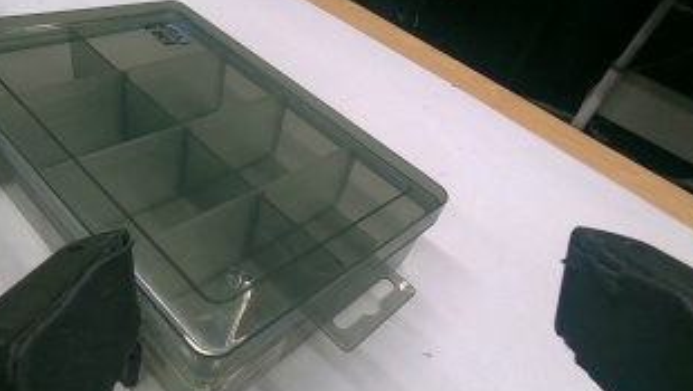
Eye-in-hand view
Prompt: How far does the camera sit from the spot at pixel x=327, y=99? I need it in m. Tell me briefly.
Response: Roughly 0.341 m from the viewpoint.

Prompt: Would you say the spot at pixel x=475, y=206 or the spot at pixel x=74, y=106 is farther from the camera? Answer in a sentence.
Response: I think the spot at pixel x=475, y=206.

Prompt: How much extra depth does the spot at pixel x=177, y=110 have over the spot at pixel x=57, y=380? I need it in m. Tell me briefly.
Response: Looks like 0.205 m.

Prompt: Tell me: the box at x=166, y=164 or the spot at pixel x=653, y=141, which is nearer the camera? Answer in a sentence.
Response: The box at x=166, y=164 is nearer the lens.

Prompt: How far is the spot at pixel x=204, y=289 from where the picture was taken? I need it in m. Tell me briefly.
Response: Estimated at 0.137 m.

